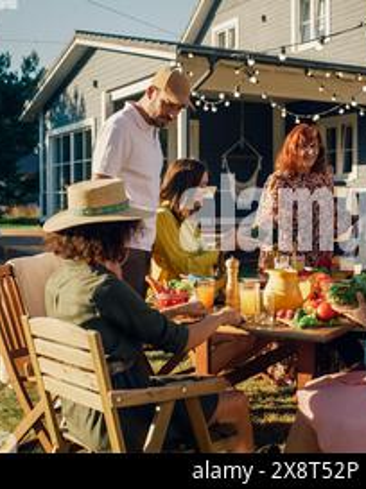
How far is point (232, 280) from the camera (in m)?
3.43
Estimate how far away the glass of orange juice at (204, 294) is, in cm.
333.6
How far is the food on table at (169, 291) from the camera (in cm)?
332.2
